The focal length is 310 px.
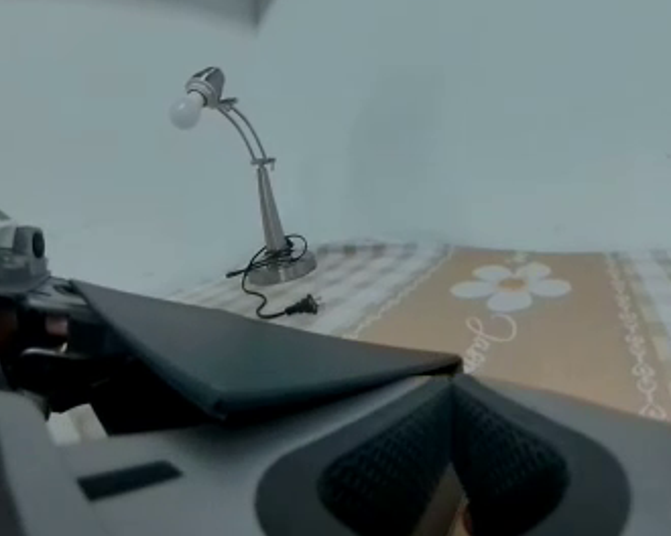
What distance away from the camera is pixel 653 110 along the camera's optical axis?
279 mm

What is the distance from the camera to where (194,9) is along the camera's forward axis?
695 millimetres

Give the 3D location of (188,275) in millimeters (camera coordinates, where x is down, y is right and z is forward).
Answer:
(23, -375, 806)

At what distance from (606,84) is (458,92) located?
28.9cm

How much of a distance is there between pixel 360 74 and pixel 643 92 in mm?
605

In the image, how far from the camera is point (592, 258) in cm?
39.9

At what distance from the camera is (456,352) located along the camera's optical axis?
29.3 centimetres

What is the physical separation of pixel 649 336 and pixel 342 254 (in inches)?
25.47

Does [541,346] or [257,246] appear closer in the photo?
[541,346]

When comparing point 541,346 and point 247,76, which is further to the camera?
point 247,76

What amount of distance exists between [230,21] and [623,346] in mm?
1157

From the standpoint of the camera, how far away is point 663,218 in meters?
0.323

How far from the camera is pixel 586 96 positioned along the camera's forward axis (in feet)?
1.153

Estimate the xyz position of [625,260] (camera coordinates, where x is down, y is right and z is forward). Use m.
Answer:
(0.004, 0.462, 0.350)

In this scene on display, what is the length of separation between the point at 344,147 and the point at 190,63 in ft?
1.587

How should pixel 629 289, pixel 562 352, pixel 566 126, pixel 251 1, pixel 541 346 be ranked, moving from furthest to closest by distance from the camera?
1. pixel 251 1
2. pixel 566 126
3. pixel 629 289
4. pixel 541 346
5. pixel 562 352

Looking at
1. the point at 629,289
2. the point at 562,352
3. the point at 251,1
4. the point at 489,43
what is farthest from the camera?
the point at 251,1

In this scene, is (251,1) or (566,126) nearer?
(566,126)

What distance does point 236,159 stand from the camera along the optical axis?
87.1cm

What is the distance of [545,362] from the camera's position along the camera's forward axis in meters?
0.232

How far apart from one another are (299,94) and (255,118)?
180 mm

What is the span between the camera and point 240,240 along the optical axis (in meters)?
0.906

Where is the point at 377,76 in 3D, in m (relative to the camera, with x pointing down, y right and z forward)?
(-0.433, 0.070, 0.615)
